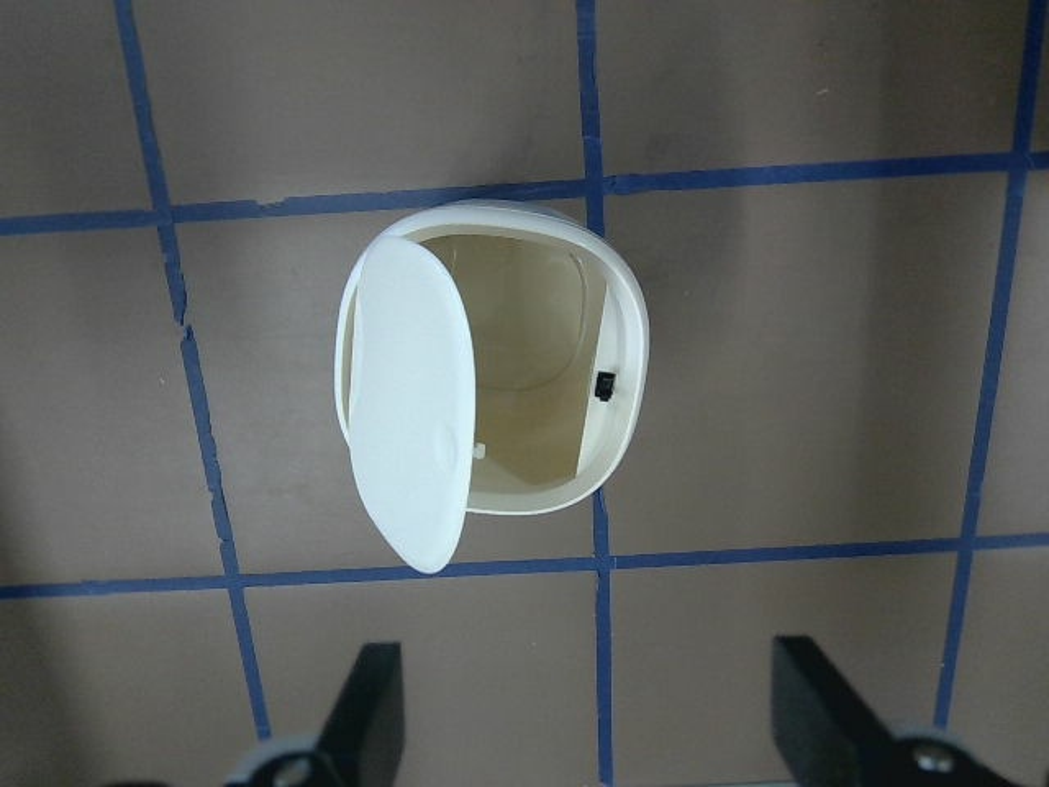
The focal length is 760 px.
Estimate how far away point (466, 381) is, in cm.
22.8
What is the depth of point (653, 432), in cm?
47.3
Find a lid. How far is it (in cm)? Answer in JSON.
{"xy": [413, 394], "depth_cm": 26.1}
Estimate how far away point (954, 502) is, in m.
0.489
